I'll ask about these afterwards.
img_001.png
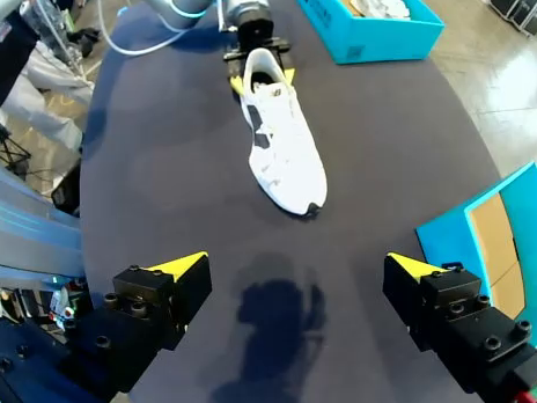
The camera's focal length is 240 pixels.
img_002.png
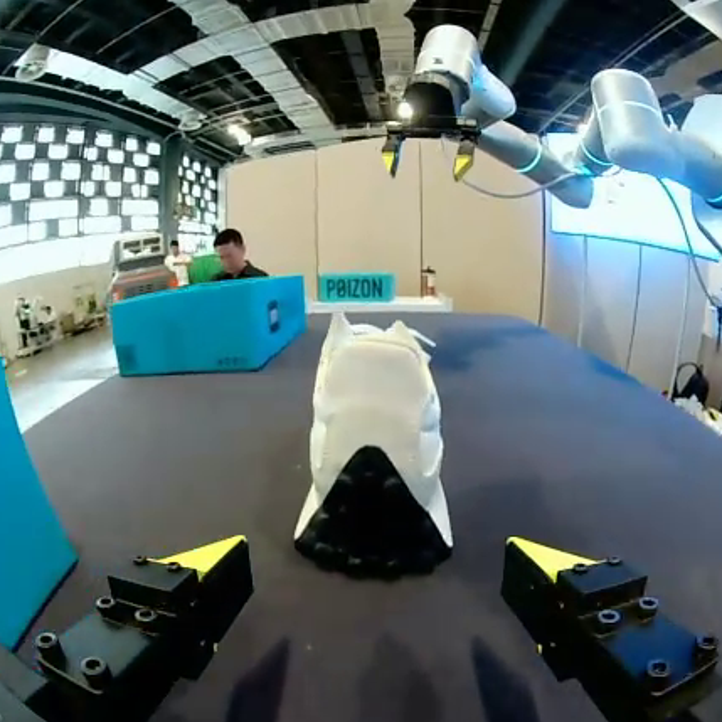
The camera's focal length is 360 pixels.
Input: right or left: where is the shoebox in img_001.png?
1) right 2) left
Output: 1) right
